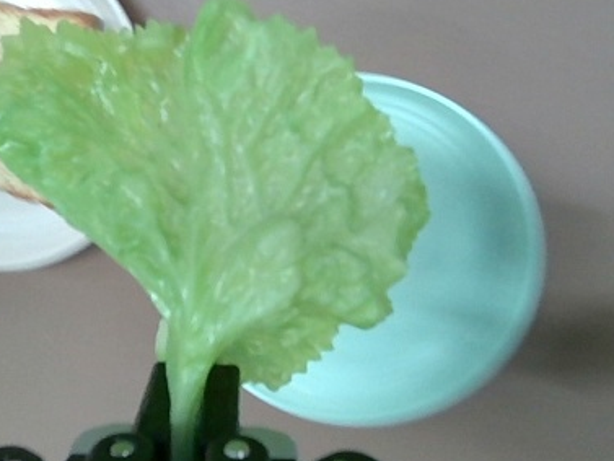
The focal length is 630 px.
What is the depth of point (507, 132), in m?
0.34
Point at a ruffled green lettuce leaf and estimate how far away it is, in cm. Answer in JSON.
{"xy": [220, 188], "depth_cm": 14.6}
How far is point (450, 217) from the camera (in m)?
0.35
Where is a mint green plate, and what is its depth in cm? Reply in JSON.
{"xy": [466, 271], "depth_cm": 35.4}
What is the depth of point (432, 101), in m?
0.32
